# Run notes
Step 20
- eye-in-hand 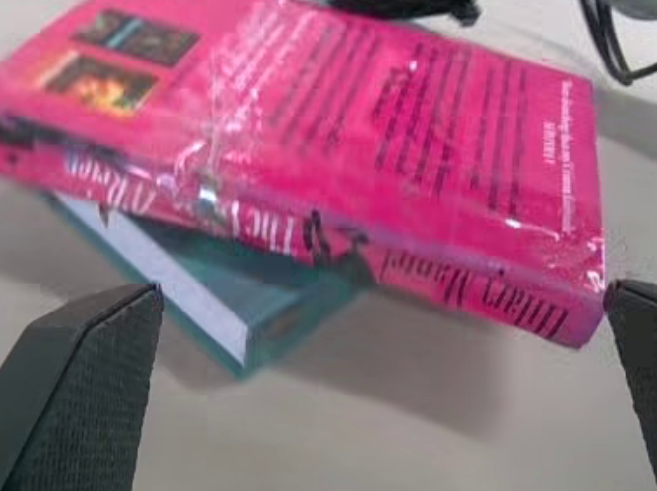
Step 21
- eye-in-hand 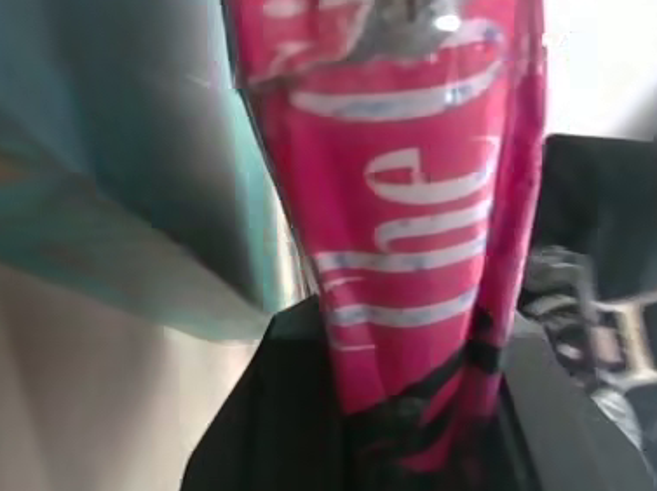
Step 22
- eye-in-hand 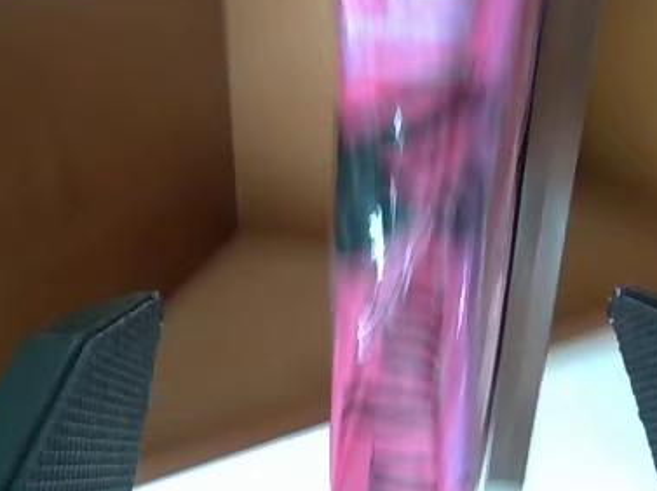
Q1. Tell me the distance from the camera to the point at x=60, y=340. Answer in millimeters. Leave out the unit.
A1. 78

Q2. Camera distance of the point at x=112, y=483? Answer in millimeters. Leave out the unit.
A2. 82

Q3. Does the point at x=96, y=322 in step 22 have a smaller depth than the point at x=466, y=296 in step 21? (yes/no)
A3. no

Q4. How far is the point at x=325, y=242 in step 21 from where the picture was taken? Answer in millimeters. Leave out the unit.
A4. 58

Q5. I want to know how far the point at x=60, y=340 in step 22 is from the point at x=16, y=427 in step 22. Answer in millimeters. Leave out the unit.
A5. 14

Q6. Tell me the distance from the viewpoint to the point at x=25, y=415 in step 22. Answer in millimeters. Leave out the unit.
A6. 67

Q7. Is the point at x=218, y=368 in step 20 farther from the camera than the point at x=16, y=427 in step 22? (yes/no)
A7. yes

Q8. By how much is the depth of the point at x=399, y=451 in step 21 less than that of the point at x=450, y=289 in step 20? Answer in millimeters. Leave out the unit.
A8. 167

